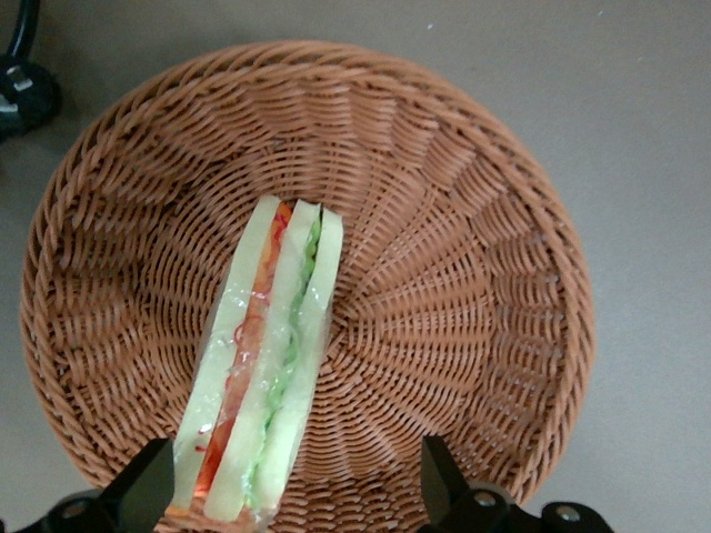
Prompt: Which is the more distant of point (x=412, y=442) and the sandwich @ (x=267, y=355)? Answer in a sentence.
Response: Point (x=412, y=442) is farther.

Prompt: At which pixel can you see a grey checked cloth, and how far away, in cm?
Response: I can't see the grey checked cloth here.

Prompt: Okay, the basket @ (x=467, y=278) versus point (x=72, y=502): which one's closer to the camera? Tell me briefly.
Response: Looks like point (x=72, y=502).

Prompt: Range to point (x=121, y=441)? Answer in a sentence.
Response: The camera is 25 centimeters from point (x=121, y=441).

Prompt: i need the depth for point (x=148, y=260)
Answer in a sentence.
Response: I'd say 26 centimeters.

